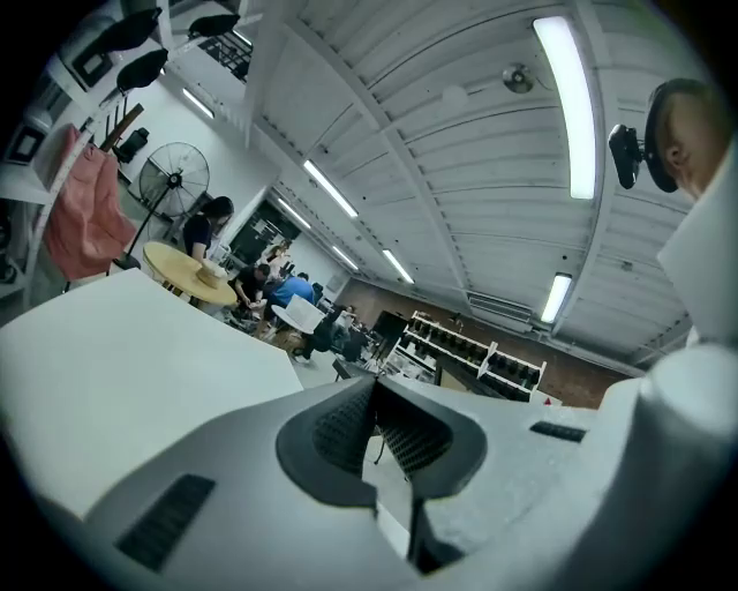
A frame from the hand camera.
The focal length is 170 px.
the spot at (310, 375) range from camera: 218 centimeters
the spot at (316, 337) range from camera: 246 centimeters
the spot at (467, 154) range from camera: 133 centimeters
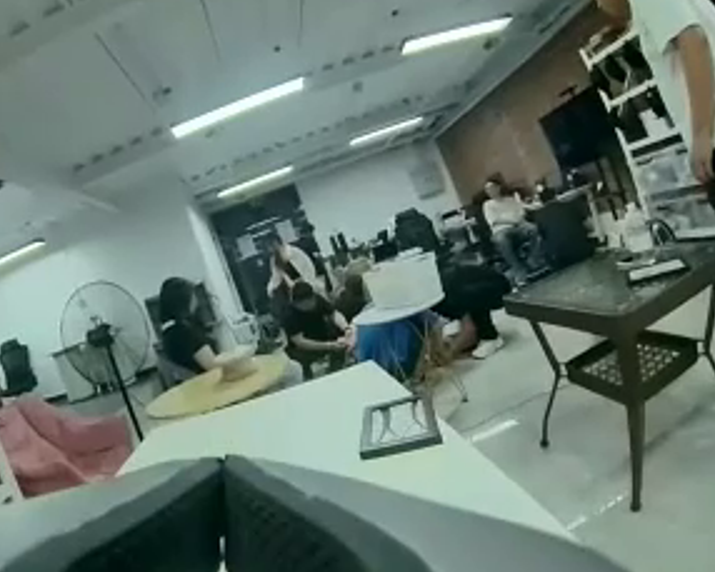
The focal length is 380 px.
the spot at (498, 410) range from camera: 197 centimeters
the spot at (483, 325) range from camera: 274 centimeters
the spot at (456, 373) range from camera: 260 centimeters
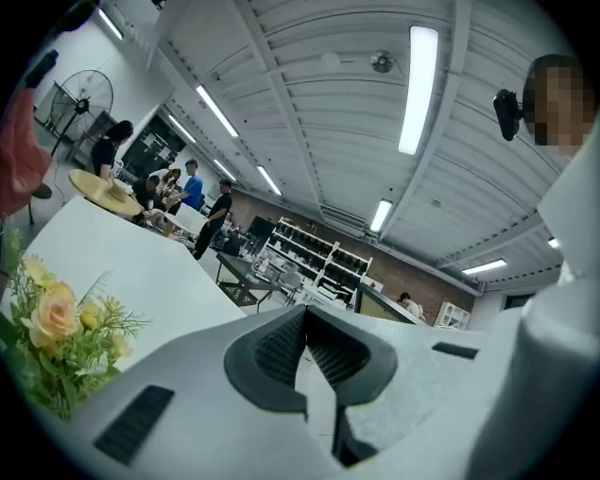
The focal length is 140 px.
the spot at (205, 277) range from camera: 53 centimeters
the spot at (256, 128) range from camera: 250 centimeters
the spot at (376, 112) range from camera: 121 centimeters
